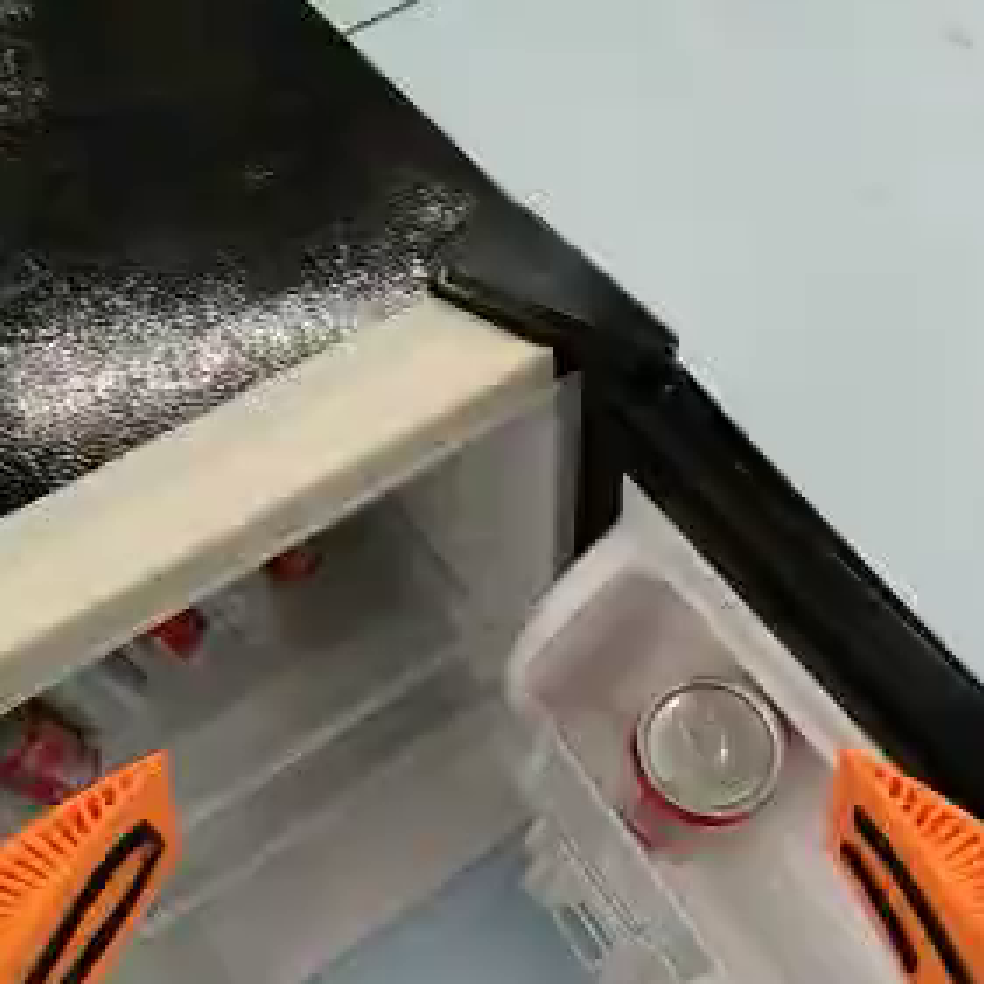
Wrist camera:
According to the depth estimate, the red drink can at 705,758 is 12 inches from the camera.
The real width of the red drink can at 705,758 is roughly 2 inches.
